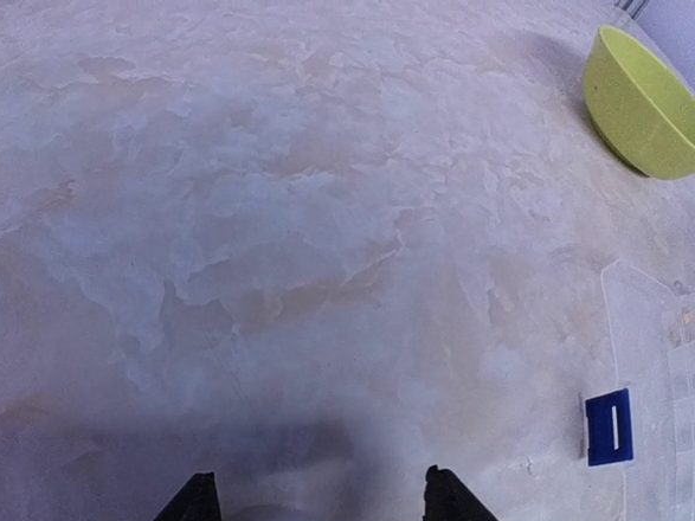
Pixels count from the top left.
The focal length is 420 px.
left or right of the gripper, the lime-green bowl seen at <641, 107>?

right

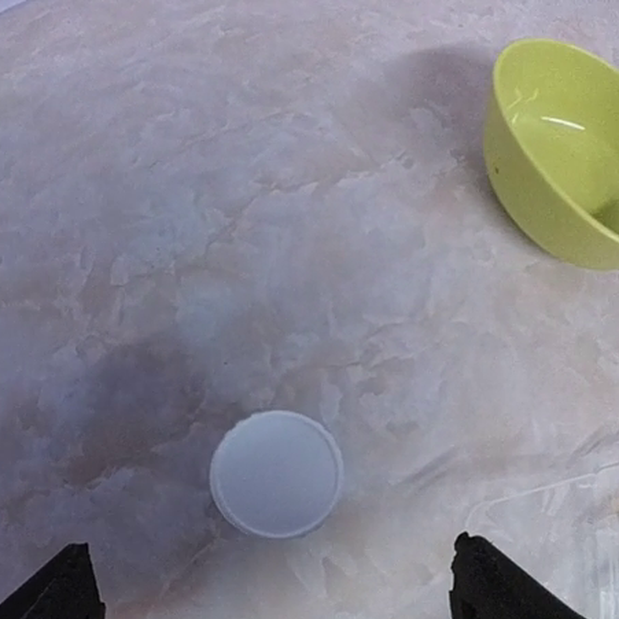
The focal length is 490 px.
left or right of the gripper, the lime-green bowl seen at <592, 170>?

right

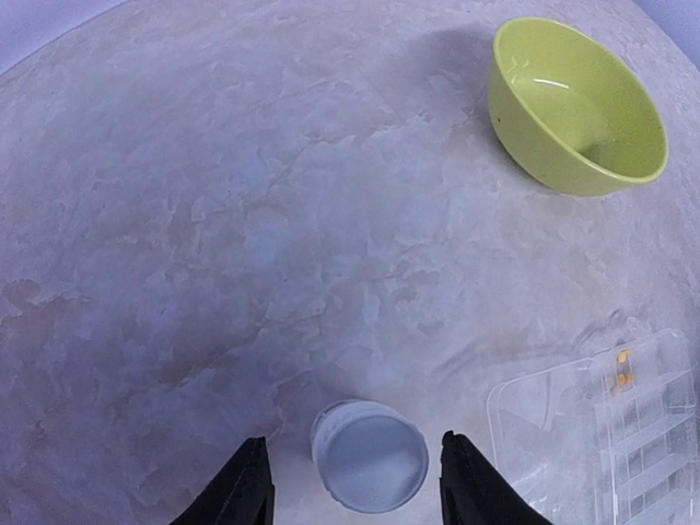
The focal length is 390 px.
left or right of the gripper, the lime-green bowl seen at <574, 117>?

right

